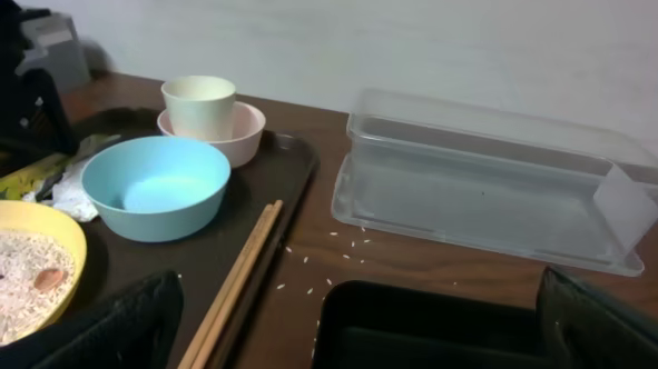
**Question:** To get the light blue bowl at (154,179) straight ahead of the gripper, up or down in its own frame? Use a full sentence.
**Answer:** To aim directly at the light blue bowl at (154,179), the end effector must shift, in its own frame, down.

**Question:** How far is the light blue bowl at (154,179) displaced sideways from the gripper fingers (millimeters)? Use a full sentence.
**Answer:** Relative to the jaws, the side-to-side position of the light blue bowl at (154,179) is 200 millimeters to the left.

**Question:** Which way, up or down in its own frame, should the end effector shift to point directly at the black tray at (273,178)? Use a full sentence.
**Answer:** In the end effector's frame, the vertical direction toward the black tray at (273,178) is down.

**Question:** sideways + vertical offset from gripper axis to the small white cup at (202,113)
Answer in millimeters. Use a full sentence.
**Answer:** In the gripper frame, pointing the fingers straight at the small white cup at (202,113) calls for a shift of 158 millimeters to the left and 33 millimeters down.

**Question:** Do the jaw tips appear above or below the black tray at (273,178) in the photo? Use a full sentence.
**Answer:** The jaw tips appear below the black tray at (273,178) in the photo.

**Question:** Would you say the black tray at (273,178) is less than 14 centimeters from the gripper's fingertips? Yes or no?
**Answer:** No

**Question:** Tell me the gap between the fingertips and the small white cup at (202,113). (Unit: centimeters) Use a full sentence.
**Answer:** From the fingertips, the distance to the small white cup at (202,113) comes to 33.0 centimeters.

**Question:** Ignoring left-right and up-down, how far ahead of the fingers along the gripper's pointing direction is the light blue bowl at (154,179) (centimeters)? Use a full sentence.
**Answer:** Depth-wise, along the approach, the light blue bowl at (154,179) lies in front of the fingers by 24.8 centimeters.

